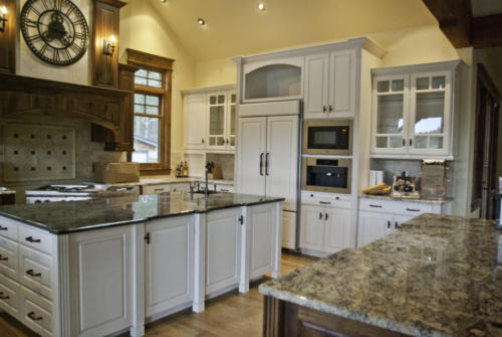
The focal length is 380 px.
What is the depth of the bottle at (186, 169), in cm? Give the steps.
Endpoints: (185, 161), (186, 177)
Real size ≈ 31.7 cm
Size in pixels = sqrt((186 - 185)^2 + (177 - 161)^2) = 16 px
Distance from the camera = focal length * real size / size in pixels = 380 * 31.7 / 16 = 752.9 cm
